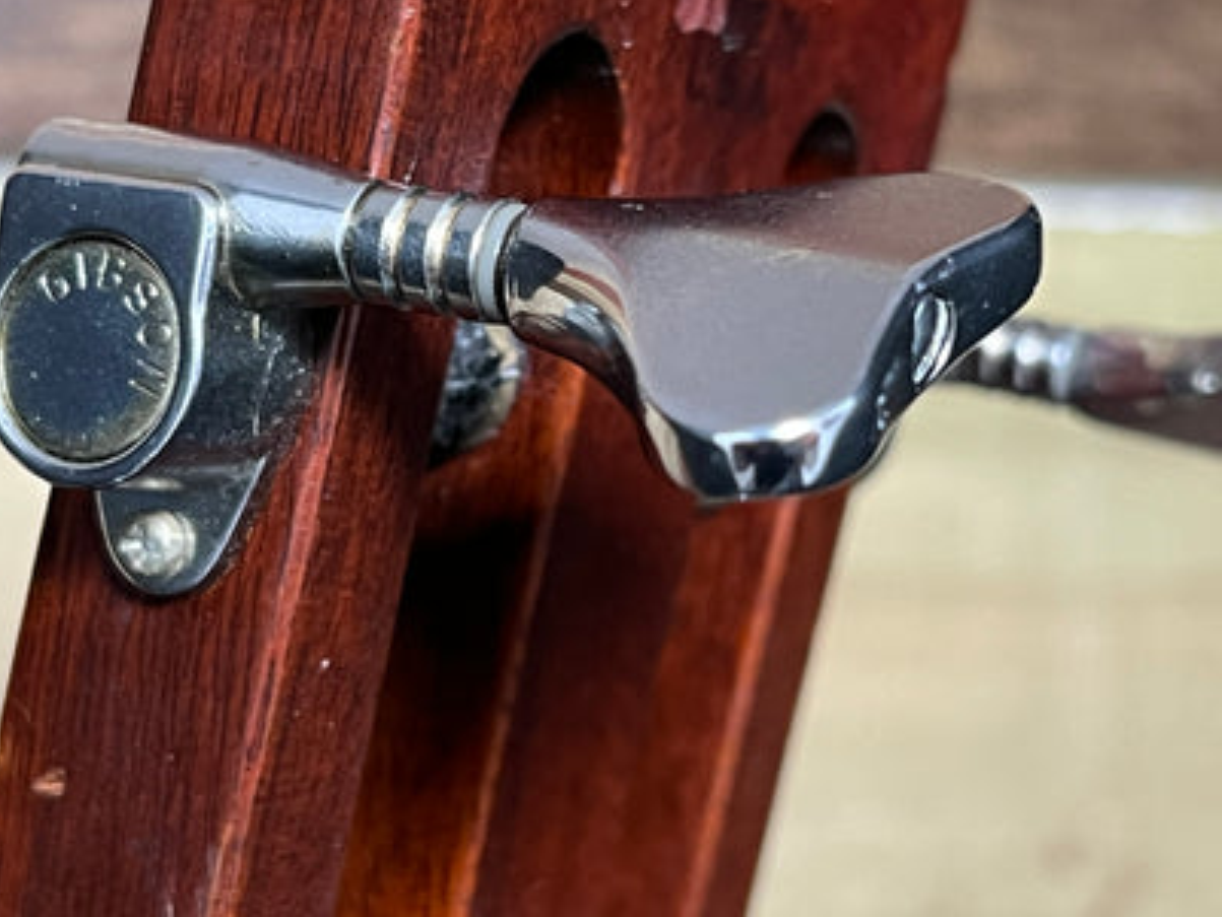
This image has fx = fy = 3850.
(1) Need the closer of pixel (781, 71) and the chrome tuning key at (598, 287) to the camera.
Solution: chrome tuning key at (598, 287)
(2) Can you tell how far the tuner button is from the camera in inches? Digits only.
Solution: 8.7
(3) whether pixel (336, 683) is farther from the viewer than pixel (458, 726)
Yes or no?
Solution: No.
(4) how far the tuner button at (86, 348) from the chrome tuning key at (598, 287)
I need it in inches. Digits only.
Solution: 1.3
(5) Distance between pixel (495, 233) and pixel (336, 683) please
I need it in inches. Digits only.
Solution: 1.3
